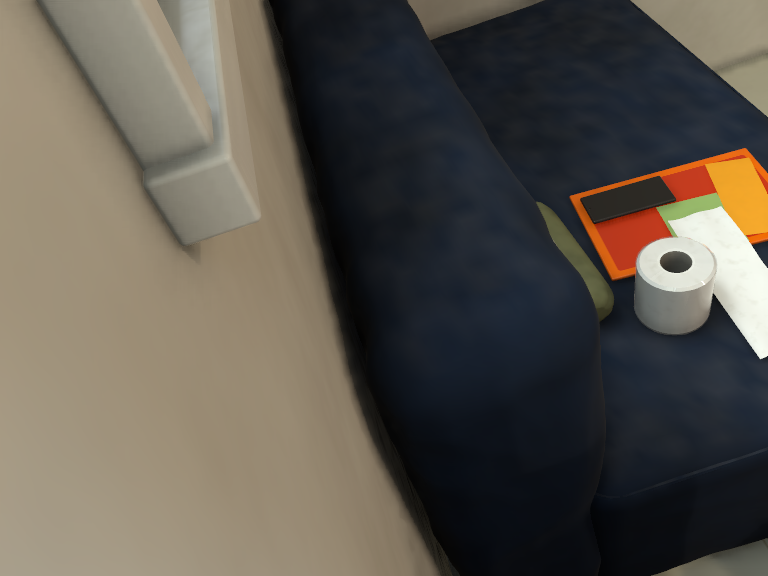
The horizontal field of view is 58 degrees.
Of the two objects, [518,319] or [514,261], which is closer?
[518,319]

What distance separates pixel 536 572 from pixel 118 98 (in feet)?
3.328

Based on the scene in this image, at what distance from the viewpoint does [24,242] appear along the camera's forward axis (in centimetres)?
16.2

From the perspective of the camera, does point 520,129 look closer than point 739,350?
No

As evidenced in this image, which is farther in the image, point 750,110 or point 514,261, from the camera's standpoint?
point 750,110

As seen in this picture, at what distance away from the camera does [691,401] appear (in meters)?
0.976

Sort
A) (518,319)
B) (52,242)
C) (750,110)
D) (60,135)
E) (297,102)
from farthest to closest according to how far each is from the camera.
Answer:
(750,110)
(297,102)
(518,319)
(60,135)
(52,242)

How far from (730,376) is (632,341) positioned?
142 mm

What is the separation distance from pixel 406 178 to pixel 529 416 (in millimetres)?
329

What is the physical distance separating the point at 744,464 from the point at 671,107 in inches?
30.48

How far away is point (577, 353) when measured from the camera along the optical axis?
0.702 metres

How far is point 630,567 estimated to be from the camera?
111.7 cm

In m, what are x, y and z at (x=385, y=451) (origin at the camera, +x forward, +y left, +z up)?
(0.848, -0.002, -0.200)

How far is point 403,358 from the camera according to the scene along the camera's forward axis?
70.2cm

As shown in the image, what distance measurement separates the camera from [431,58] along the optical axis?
107.6cm

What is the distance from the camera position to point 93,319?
0.603 feet

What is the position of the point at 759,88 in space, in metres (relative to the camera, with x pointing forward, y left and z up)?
(2.064, -1.121, 0.595)

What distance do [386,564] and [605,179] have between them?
0.971m

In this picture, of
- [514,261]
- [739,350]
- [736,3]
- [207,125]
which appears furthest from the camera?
[736,3]

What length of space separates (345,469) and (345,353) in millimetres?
269

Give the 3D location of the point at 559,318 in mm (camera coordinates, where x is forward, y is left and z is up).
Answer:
(692, -176, -31)

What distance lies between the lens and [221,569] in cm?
21.3

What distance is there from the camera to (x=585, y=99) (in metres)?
1.496
